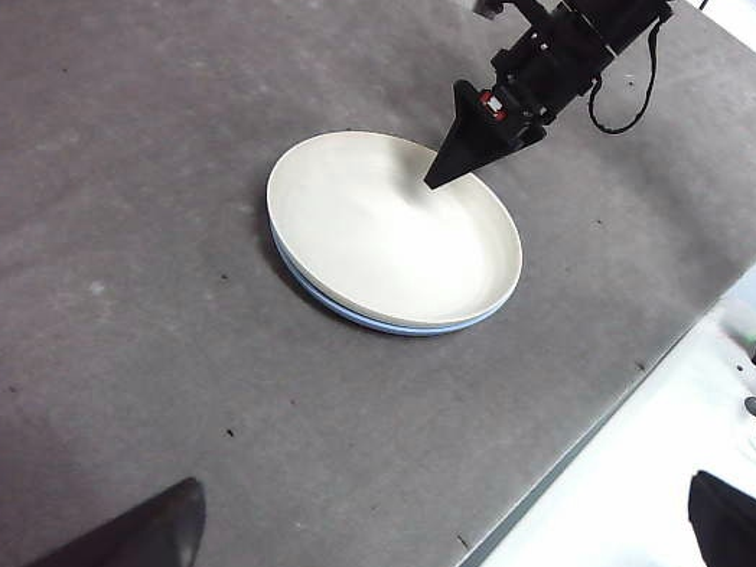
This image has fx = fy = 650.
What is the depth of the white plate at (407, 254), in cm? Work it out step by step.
Physical size ≈ 20.0 cm
Edges: (277, 162), (505, 298)
Apparent size = √((505 − 277)² + (298 − 162)²) = 265 px
Distance = focal length × physical size ÷ apparent size = 650 × 20.0 ÷ 265 = 49.1 cm
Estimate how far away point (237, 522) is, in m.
0.379
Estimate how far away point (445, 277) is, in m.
0.518
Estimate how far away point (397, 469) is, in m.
0.426
